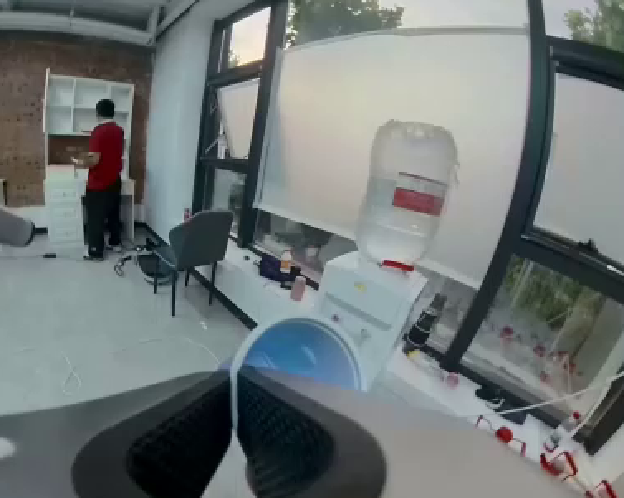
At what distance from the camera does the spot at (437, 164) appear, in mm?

693 millimeters

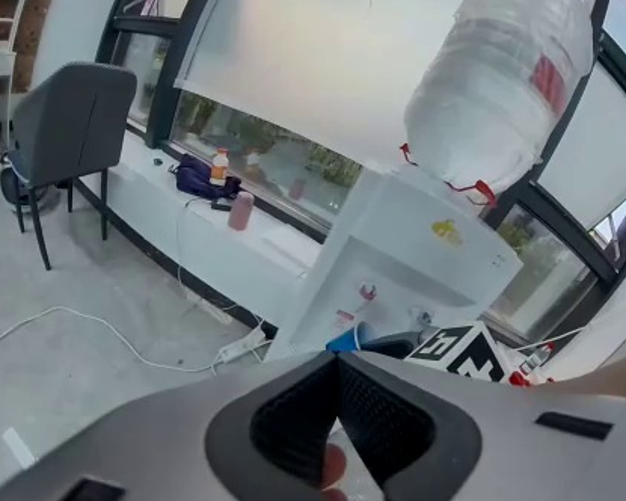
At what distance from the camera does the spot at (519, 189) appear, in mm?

642 millimeters

